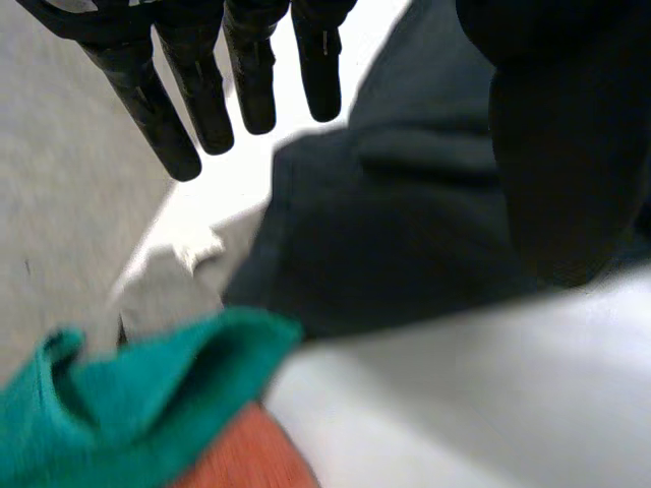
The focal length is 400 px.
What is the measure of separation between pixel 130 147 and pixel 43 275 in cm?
19.7

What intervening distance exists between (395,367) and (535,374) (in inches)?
2.66

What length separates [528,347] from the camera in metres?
0.189

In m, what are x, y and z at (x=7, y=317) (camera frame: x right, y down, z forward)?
(-0.378, 0.083, 0.469)

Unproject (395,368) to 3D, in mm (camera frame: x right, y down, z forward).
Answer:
(37, 65, 214)

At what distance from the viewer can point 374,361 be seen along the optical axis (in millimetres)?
221

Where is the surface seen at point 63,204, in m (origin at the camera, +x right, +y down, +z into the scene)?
(-0.329, -0.053, 0.496)

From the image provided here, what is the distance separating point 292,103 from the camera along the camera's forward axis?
0.443m

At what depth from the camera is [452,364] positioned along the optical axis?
20.1 centimetres

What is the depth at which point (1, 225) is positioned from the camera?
45.6 centimetres

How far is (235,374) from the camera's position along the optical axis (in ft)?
0.762

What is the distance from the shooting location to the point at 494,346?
0.645 feet

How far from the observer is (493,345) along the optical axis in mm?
197

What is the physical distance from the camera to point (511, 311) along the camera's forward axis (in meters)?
0.201

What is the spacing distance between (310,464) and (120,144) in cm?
49.2
